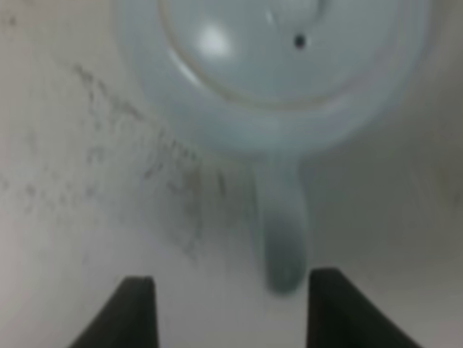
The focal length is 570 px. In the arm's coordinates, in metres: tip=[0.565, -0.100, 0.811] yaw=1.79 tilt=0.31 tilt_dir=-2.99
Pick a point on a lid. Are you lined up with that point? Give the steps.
Lid: pixel (275, 8)
Going straight down, the gripper lands at: (212, 232)
Error right in the picture ≈ 0.020 m
Error up in the picture ≈ 0.071 m
Picture right, in the arm's axes = (cos(yaw), sin(yaw)) = (cos(1.79), sin(1.79)) = (-0.217, 0.976)
Picture up, in the arm's axes = (-sin(yaw), cos(yaw)) = (-0.976, -0.217)
Move = error right × picture right + error up × picture up = 0.020 × (-0.217, 0.976) + 0.071 × (-0.976, -0.217) = (-0.074, 0.004) m
New position = tip + move = (0.565, -0.100) + (-0.074, 0.004) = (0.491, -0.096) m
Length of the move = √((-0.074)² + 0.004²) = 0.074 m
Lined up (within 0.02 m)? 0.074 ≥ 0.02, so no
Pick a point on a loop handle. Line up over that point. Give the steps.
Loop handle: pixel (281, 243)
Going straight down, the gripper lands at: (212, 232)
Error right in the picture ≈ 0.023 m
Error up in the picture ≈ -0.004 m
Picture right, in the arm's axes = (cos(yaw), sin(yaw)) = (cos(1.79), sin(1.79)) = (-0.217, 0.976)
Picture up, in the arm's axes = (-sin(yaw), cos(yaw)) = (-0.976, -0.217)
Move = error right × picture right + error up × picture up = 0.023 × (-0.217, 0.976) + (-0.004) × (-0.976, -0.217) = (-0.001, 0.023) m
New position = tip + move = (0.565, -0.100) + (-0.001, 0.023) = (0.564, -0.077) m
Length of the move = √((-0.001)² + 0.023²) = 0.023 m
Lined up already (within 0.02 m)? 0.023 ≥ 0.02, so no
